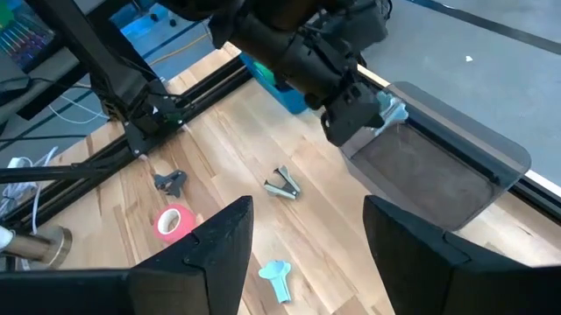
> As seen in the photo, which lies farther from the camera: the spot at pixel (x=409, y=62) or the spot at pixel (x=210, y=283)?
Looks like the spot at pixel (x=409, y=62).
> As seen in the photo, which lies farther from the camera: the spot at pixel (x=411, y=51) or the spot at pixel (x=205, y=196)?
Looks like the spot at pixel (x=411, y=51).
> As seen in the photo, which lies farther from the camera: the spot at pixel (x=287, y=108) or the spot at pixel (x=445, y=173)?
Looks like the spot at pixel (x=287, y=108).
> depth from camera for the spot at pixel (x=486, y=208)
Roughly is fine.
Somewhere near 0.36 m.
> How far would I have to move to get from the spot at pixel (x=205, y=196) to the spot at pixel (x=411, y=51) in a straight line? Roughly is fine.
~1.69 m
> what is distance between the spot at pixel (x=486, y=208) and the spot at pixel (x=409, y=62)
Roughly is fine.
Somewhere around 1.54 m.
